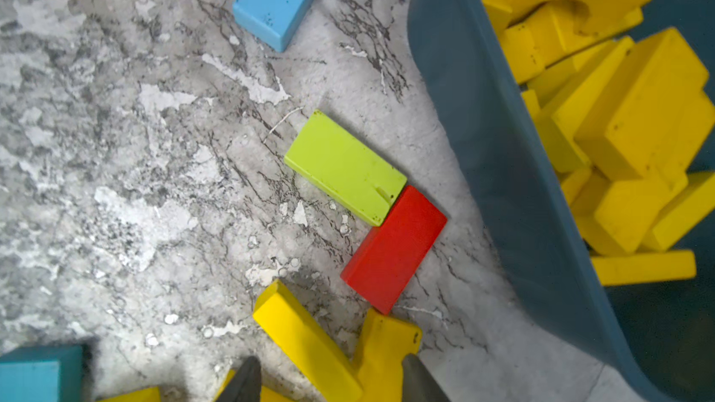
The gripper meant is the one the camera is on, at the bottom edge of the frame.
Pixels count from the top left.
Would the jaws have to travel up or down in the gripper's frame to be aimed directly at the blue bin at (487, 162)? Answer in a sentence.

For pointing at the blue bin at (487, 162), the required vertical shift in the gripper's frame is up.

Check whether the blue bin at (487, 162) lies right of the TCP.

yes

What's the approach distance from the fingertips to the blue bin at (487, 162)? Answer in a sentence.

The gripper's remaining advance to be level with the blue bin at (487, 162) is 0.075 metres.

